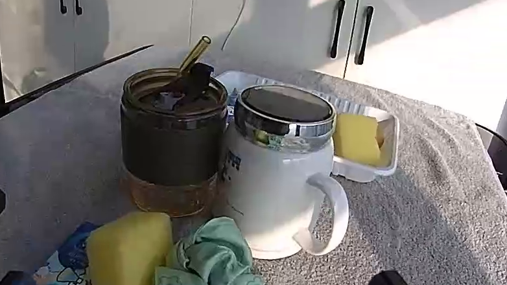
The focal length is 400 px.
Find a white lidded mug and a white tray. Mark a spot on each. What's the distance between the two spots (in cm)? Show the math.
White lidded mug: pixel (281, 177), depth ≈ 27.4 cm
White tray: pixel (391, 147), depth ≈ 44.0 cm
Difference in the image plane ≈ 17.4 cm
Depth difference = 44.0 − 27.4 = 16.6 cm
Total distance = √(difference in the image plane² + depth difference²) = √(17.4² + 16.6²) = 24.0 cm
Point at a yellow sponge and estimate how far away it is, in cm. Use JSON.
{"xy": [129, 268], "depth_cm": 23.0}
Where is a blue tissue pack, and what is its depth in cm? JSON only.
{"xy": [64, 281], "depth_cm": 24.1}
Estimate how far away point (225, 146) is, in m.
0.300
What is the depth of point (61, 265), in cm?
25.4
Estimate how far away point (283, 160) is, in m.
0.270
